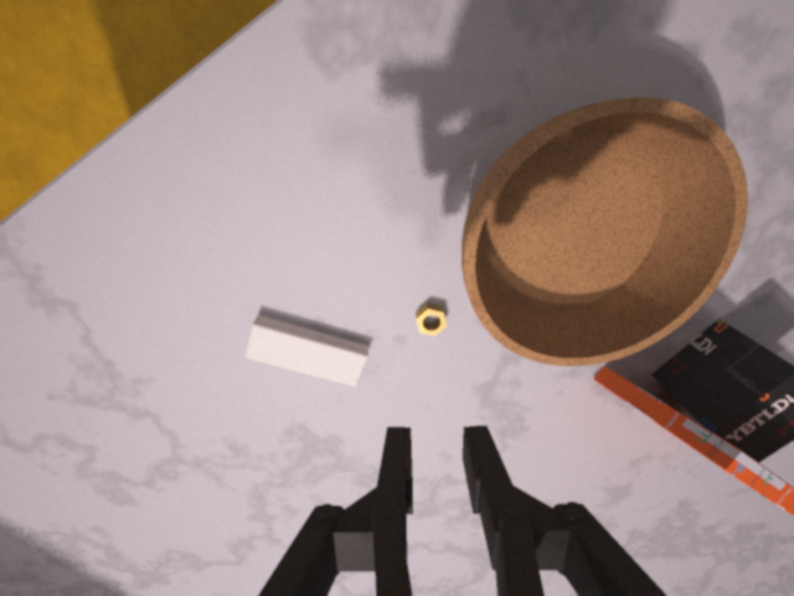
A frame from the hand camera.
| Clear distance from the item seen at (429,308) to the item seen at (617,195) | 24 millimeters |
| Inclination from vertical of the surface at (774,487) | 76° |
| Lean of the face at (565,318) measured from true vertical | 20° |
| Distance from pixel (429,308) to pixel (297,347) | 80 millimeters |
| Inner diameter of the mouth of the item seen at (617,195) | 112 millimeters |
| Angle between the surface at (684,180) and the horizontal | 74° |
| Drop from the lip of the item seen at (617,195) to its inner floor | 35 millimeters |
